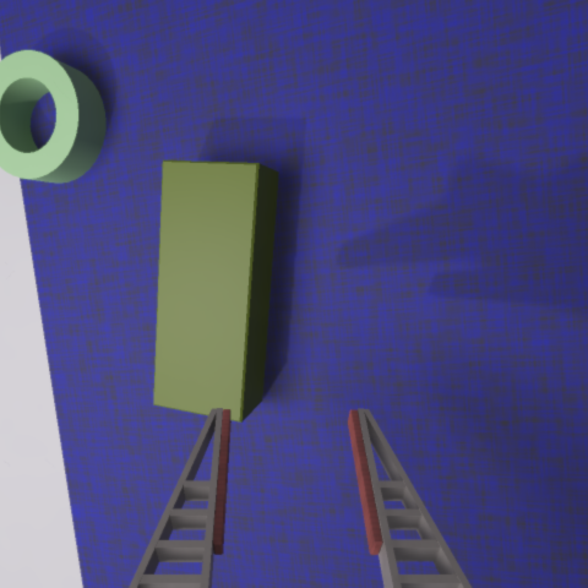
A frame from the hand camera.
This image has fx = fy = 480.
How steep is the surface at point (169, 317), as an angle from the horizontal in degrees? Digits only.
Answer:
0
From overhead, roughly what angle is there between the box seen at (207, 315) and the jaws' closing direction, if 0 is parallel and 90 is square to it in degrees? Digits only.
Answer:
86
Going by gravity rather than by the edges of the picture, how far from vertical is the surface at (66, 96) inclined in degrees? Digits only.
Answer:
90
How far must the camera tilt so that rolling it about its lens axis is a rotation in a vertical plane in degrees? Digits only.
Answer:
74
